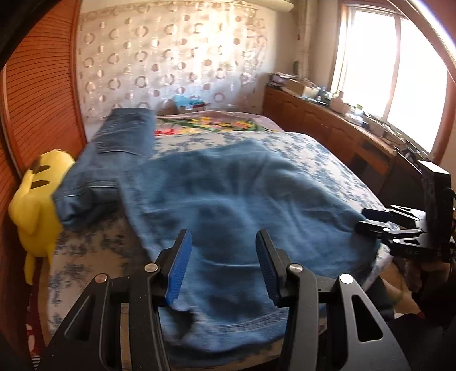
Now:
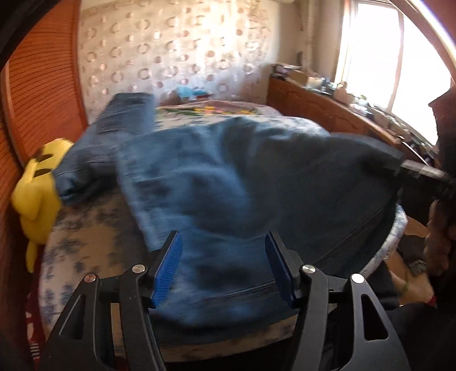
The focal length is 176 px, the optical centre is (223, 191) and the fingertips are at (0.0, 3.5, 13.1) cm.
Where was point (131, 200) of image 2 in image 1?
[139, 232]
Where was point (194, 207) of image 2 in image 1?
[201, 238]
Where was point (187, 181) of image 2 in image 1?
[194, 212]
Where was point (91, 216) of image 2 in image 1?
[95, 241]
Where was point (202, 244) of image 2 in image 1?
[210, 274]
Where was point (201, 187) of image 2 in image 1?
[208, 218]
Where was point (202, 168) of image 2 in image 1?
[208, 197]
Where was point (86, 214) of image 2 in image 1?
[89, 239]
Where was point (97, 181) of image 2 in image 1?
[99, 206]
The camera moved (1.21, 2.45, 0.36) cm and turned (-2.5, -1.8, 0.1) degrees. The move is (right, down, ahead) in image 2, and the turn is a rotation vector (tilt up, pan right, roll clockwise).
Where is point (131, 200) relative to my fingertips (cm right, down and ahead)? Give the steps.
Match in image 1: (139, 232)
Lens distortion: too large to triangulate
Depth ≈ 14.8 cm
Right of the camera ≈ -8.6 cm
Down from the camera ≈ 0.9 cm
From the fingertips = (right, down, depth) - fingertips = (-8.6, 0.9, 14.8) - (0.0, 3.5, 13.1) = (-8.6, -2.6, 1.7) cm
Between the fingers? no
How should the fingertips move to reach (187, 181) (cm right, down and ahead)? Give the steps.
Match in image 1: (194, 212)
Lens distortion: small
Corrected for the turn = (194, 212) rotated by (2.5, 1.8, -0.1) degrees = (200, 204)
Disparity in y = 204 - 181 = 23 px
Pixels from centre = 204 - 191 = 13 px
Depth = (focal length * move down - pixels from centre * move ahead) / disparity = (176 * 2.45 - 13 * 0.36) / 23 = (431.2 - 4.68) / 23 = 426.52 / 23 = 18.5 cm
Right of the camera = (x - centre x) * depth / focal length = (187 - 223) * 18.5 / 176 = -3.8 cm
Down from the camera = (y - centre y) * depth / focal length = (181 - 191) * 18.5 / 176 = -1.1 cm
From the fingertips = (right, down, depth) - fingertips = (-3.8, -1.1, 18.5) - (0.0, 3.5, 13.1) = (-3.8, -4.6, 5.4) cm
Between the fingers? no
